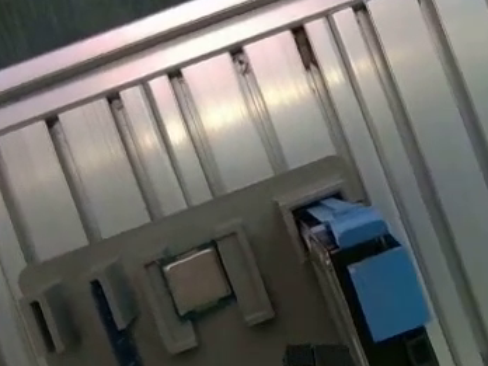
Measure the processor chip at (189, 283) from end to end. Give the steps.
Real span ≈ 3.2 cm
Opposite edges: (170, 291), (224, 270)
Span in pixels = √((224 − 170)² + (291 − 270)²) = 58 px
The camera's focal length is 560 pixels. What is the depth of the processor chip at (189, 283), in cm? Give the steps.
Distance = focal length × real span / span in pixels = 560 × 3.2 / 58 = 30.9 cm
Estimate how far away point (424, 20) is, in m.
0.344
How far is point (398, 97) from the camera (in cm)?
34.4
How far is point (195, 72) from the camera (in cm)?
34.0
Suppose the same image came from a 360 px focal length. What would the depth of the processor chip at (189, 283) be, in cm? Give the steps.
Distance = focal length × real span / span in pixels = 360 × 3.2 / 58 = 19.9 cm
